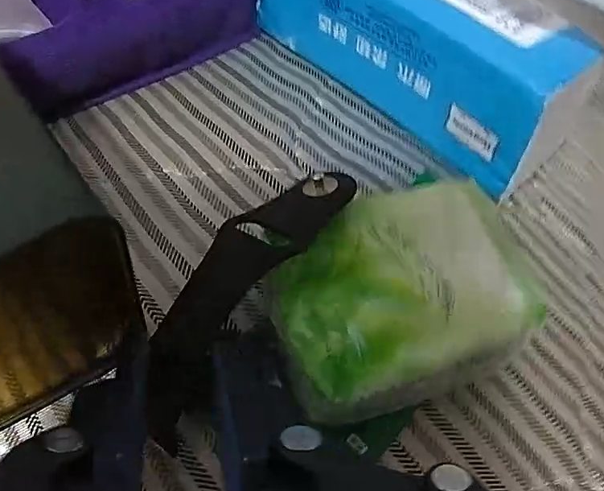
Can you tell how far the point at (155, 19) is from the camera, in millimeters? About 194 mm.
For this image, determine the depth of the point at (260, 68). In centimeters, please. Roughly 23.1 cm from the viewpoint.
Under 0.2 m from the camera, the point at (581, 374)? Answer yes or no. yes
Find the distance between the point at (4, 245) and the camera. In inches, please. It's about 3.1 in away.
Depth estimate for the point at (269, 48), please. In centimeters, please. It's roughly 24.3 cm from the lens.
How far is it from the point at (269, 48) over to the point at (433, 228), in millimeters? ~150 mm
